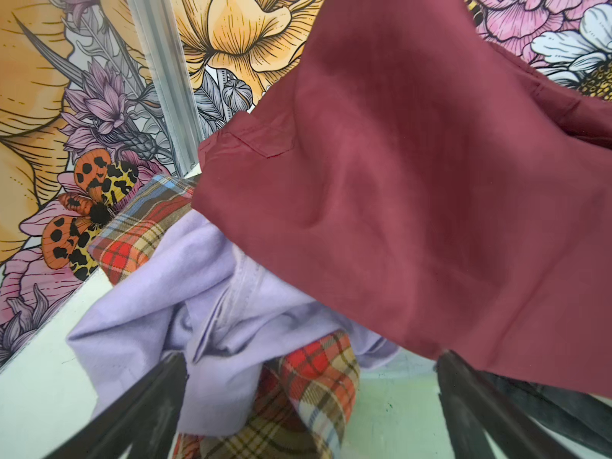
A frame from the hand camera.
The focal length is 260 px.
Give me the direct distance from the spot at (438, 33) to the spot at (276, 36). Give it in centimeters. Return JSON.
Answer: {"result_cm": 35.1}
how far apart the spot at (163, 318) and the spot at (565, 210)
Give it in centimeters. Return JSON.
Answer: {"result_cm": 17.9}
Kindly provide the distance between the spot at (445, 237) and the spot at (18, 283). Give it in centimeters. Return JSON.
Answer: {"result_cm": 36.6}
